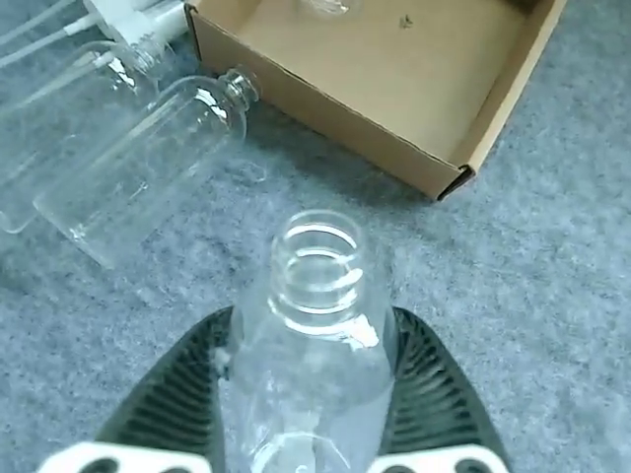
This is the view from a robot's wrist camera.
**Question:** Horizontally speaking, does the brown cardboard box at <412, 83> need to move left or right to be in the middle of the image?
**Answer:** left

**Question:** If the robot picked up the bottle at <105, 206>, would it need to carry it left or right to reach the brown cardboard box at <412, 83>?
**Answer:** right

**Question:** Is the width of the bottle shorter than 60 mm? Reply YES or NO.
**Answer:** YES

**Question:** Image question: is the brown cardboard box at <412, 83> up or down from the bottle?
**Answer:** up

